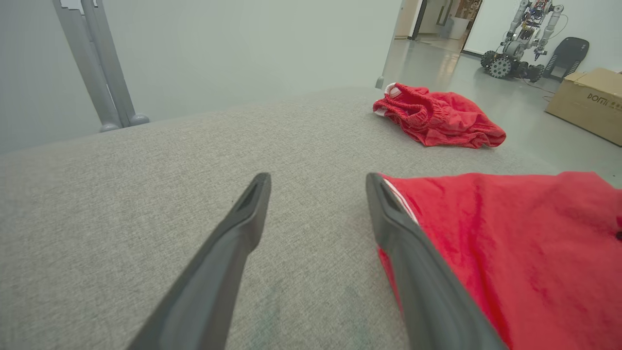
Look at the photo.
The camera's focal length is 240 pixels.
Nearer to camera: the dark chair near (x=566, y=53), or the pale wall near (x=242, y=44)?
A. the dark chair
B. the pale wall
=> B
Nearer to camera: the surface at (x=112, y=317), or the surface at (x=412, y=280)?
A. the surface at (x=112, y=317)
B. the surface at (x=412, y=280)
=> B
Nearer to camera: the surface at (x=106, y=327), or the surface at (x=295, y=243)?
A. the surface at (x=295, y=243)
B. the surface at (x=106, y=327)
=> B
Nearer to camera: the surface at (x=309, y=157), or the surface at (x=272, y=281)?
A. the surface at (x=309, y=157)
B. the surface at (x=272, y=281)
=> B
what is distance of the surface at (x=464, y=185) to the camera
A. 12.8 centimeters
B. 19.5 centimeters
=> B
Give the 3D distance separating the pale wall near (x=242, y=44) and the dark chair near (x=566, y=53).
A. 240.7 centimeters
B. 165.4 centimeters
C. 350.0 centimeters
D. 113.7 centimeters
=> C
